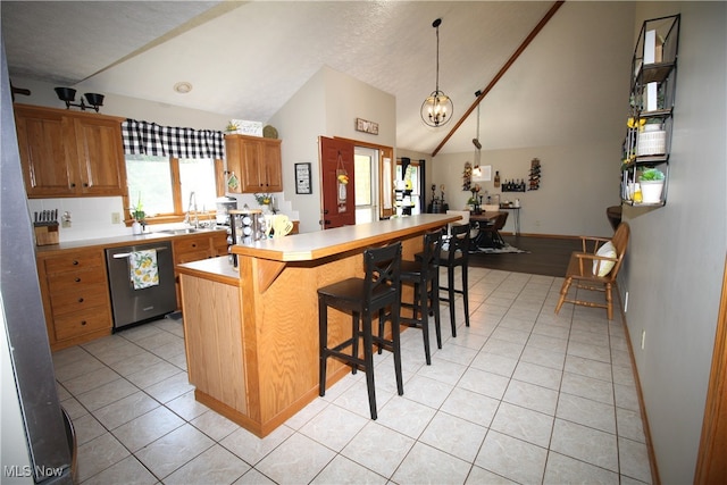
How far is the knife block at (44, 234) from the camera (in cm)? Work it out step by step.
Edges: (34, 234), (58, 234)
True span ≈ 22.8 cm
Span in the image = 58 − 34 = 24 px
Focal length ≈ 350 px
Distance = focal length × true span / span in the image = 350 × 22.8 / 24 = 332.5 cm
